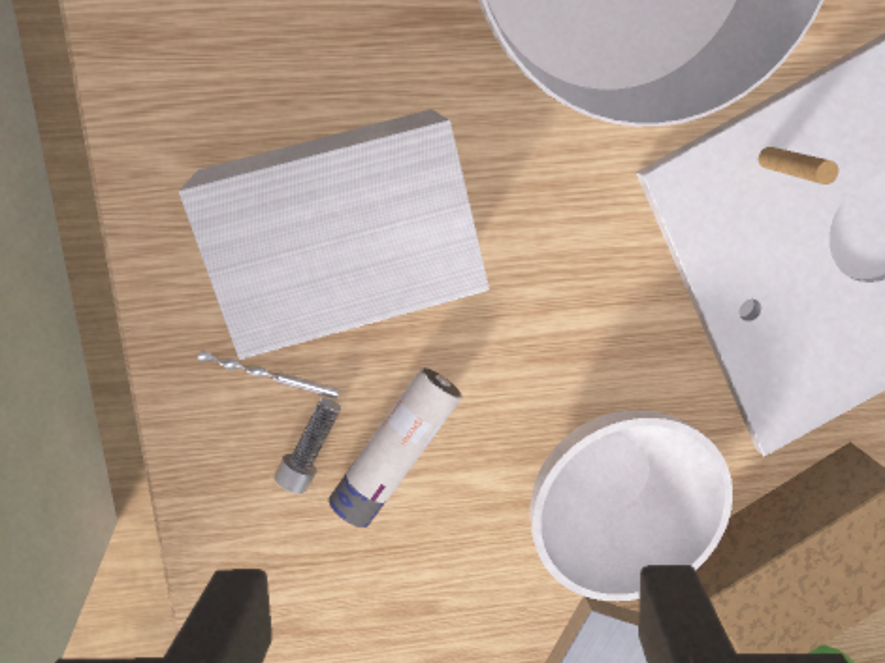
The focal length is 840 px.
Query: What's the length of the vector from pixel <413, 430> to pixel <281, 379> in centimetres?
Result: 5.7cm
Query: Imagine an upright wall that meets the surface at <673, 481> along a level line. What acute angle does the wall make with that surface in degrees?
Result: 46 deg
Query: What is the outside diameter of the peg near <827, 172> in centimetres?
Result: 0.9cm
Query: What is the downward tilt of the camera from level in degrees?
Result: 69 deg
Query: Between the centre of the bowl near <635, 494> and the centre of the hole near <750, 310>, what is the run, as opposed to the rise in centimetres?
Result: 9.6cm
